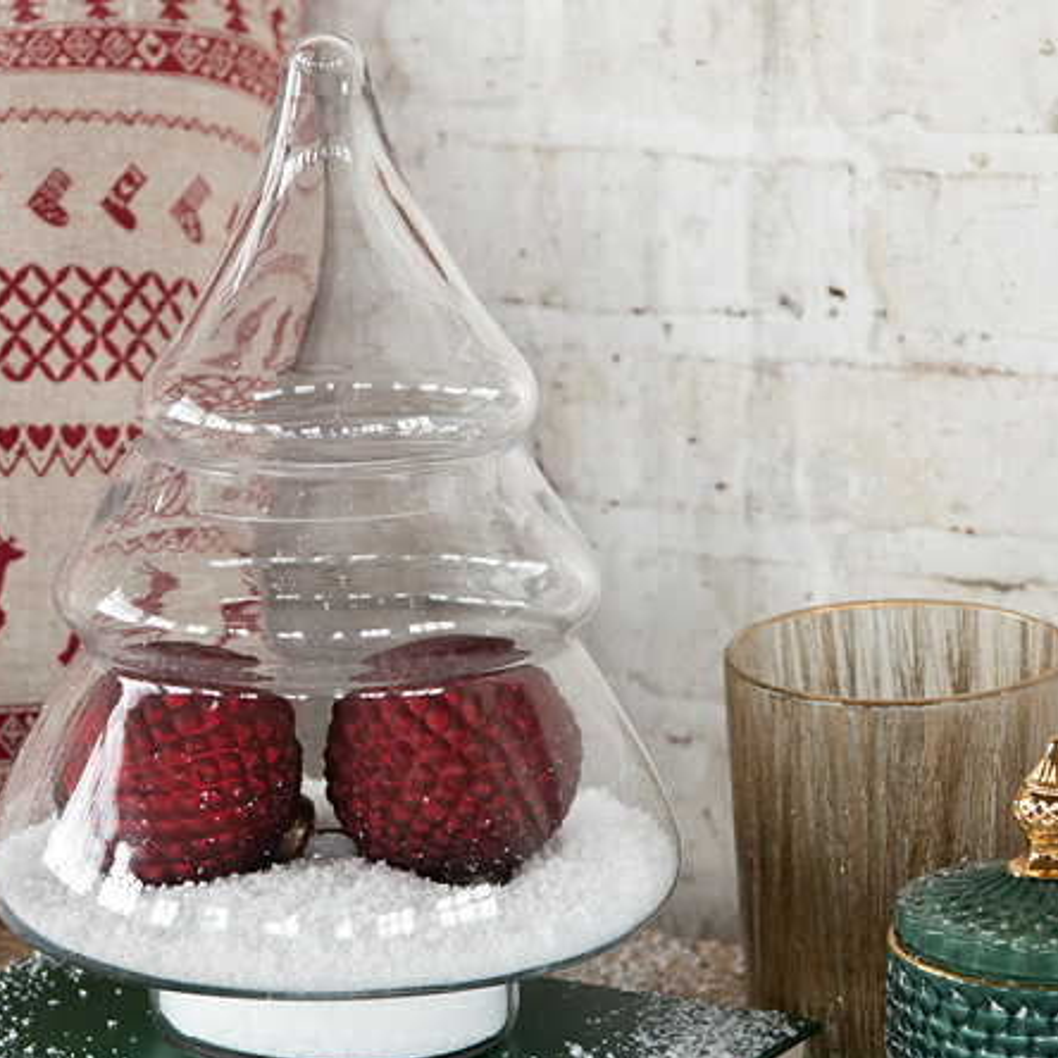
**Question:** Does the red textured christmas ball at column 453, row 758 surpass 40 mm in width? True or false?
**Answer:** True

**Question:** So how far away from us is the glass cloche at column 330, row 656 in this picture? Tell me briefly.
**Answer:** 917 mm or so.

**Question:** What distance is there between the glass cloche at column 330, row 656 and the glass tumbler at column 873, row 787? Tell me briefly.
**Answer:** Looks like 186 mm.

